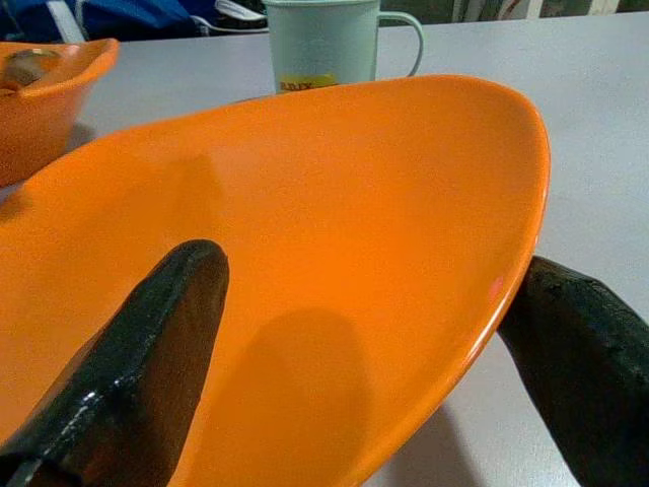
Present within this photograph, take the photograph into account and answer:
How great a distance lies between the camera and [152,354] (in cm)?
6.1

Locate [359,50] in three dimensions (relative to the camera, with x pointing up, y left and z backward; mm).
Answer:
(131, -24, -281)

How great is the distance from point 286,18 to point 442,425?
10.07 inches

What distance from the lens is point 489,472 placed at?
0.329 feet

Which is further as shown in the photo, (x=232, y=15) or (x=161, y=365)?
(x=232, y=15)

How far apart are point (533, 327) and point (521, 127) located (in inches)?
2.24

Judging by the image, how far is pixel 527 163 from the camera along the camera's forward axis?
0.097 metres

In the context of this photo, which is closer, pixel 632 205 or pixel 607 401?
pixel 607 401

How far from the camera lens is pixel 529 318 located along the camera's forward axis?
0.080 meters

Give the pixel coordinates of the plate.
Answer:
(304, 234)

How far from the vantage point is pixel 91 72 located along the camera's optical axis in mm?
235

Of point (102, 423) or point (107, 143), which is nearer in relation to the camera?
point (102, 423)

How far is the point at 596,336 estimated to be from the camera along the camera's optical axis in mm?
65

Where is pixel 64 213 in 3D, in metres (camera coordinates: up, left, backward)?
(0.013, 0.123, -0.192)

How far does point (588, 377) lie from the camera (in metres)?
0.066

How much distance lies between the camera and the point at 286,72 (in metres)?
0.289

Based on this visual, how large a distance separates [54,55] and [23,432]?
337mm
